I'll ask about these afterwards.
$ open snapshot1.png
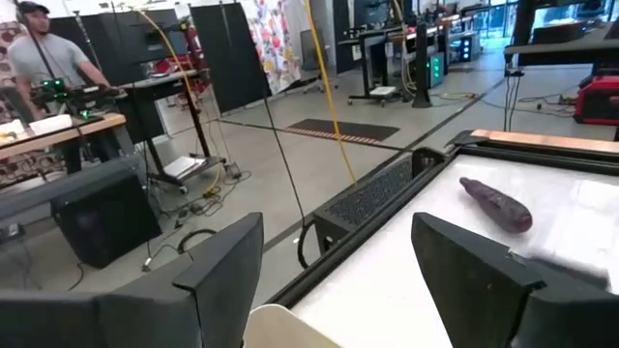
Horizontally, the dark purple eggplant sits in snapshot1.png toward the right.
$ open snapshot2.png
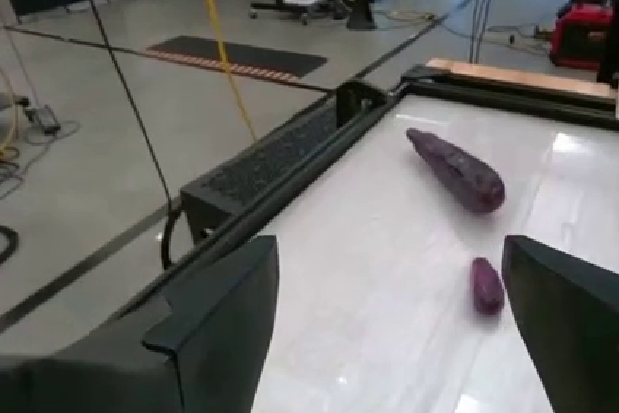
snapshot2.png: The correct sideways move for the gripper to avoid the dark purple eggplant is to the left.
